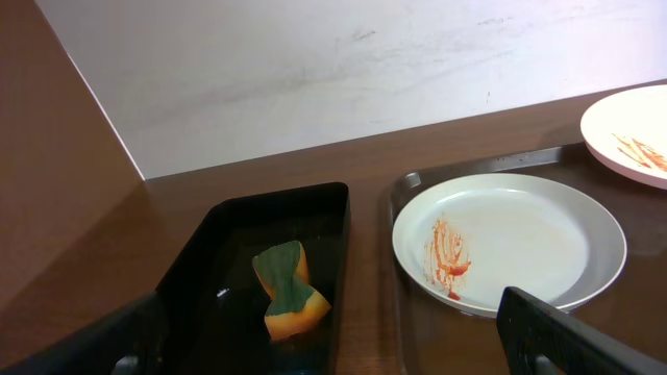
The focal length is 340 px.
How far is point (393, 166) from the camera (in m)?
0.503
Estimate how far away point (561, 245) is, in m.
0.299
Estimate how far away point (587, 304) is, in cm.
24.9
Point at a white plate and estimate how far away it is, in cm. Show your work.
Position in the image: (540, 245)
Endpoints: (395, 255), (622, 232)
Size in pixels = √((622 - 395)² + (255 - 232)²) = 228 px
Actual size ≈ 18.9 cm
Depth = focal length × actual size / size in pixels = 340 × 18.9 / 228 = 28.2 cm
